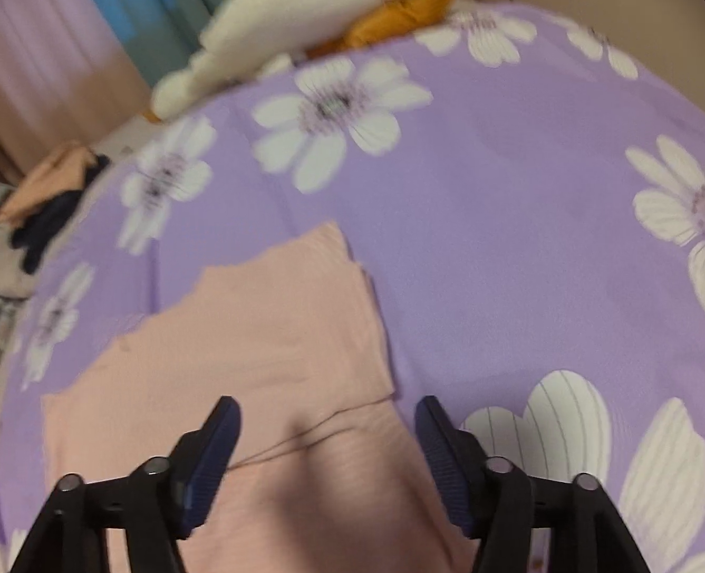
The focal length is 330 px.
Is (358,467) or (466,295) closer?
(358,467)

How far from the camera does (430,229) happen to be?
8.98 inches

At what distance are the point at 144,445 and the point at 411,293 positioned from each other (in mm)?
222

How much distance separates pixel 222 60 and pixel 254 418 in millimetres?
647

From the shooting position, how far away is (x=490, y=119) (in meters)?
0.286

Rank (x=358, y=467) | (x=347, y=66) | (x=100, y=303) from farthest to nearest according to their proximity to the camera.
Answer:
(x=347, y=66), (x=100, y=303), (x=358, y=467)

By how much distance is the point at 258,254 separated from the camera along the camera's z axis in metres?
0.280

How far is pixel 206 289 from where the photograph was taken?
265 mm

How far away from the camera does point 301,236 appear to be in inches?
10.82

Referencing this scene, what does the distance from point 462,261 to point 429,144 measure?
0.469 ft

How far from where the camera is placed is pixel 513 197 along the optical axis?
0.221 meters

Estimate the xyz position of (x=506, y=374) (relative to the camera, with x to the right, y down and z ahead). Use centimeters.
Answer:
(8.1, 4.4, 15.3)

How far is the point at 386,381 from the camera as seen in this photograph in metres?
0.154

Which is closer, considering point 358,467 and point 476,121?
point 358,467

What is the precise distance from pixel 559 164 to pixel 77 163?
34.42 inches

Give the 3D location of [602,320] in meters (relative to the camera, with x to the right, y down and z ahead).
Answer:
(0.147, 0.015, 0.148)

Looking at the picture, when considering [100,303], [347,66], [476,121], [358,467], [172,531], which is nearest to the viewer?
[172,531]

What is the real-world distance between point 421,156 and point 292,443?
25.4 cm

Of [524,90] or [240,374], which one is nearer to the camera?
[240,374]

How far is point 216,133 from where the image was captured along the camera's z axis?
42.5cm

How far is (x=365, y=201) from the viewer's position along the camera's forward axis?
0.269 m

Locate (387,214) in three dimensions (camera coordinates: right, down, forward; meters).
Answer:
(0.028, -0.057, 0.251)

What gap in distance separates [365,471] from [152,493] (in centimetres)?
10.7
